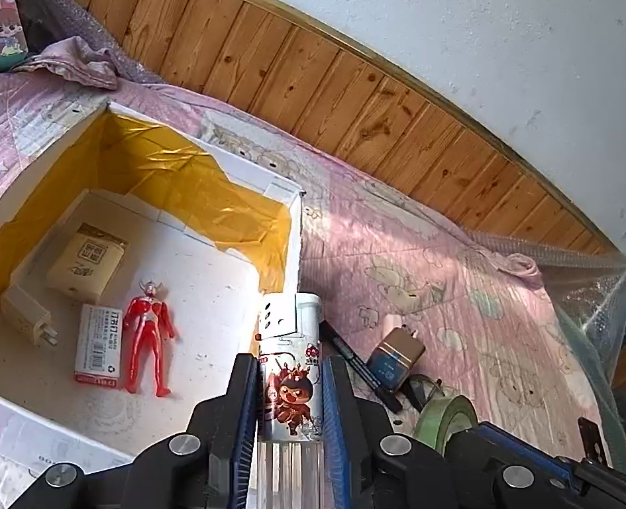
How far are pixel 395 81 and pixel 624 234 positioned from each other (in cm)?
77.3

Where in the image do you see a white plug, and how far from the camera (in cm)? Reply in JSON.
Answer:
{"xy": [28, 316], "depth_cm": 25.7}

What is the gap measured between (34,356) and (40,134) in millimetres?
323

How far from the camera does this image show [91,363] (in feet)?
0.91

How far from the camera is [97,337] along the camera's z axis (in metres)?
0.29

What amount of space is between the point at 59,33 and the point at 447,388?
86.6 centimetres

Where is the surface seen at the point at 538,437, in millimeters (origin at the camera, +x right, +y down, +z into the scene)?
(365, 288, 532)

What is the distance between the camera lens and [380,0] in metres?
0.59

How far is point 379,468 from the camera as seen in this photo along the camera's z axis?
0.08 metres

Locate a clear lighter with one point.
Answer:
[289, 409]

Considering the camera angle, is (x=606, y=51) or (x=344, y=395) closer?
(x=344, y=395)

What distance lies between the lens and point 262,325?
12.5cm

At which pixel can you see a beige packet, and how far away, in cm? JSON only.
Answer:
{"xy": [87, 266], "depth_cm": 32.4}

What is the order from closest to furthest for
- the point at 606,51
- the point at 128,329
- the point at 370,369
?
the point at 128,329 < the point at 370,369 < the point at 606,51

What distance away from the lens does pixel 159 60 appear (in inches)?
25.39

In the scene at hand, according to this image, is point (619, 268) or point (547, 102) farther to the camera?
point (619, 268)

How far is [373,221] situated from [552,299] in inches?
26.00

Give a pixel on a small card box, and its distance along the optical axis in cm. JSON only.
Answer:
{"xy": [101, 342], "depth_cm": 29.5}

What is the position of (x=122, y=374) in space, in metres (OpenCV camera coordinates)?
(-0.157, 0.100, 0.301)

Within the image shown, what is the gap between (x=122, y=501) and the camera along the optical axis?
0.06 meters

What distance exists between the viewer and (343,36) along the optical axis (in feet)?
2.07
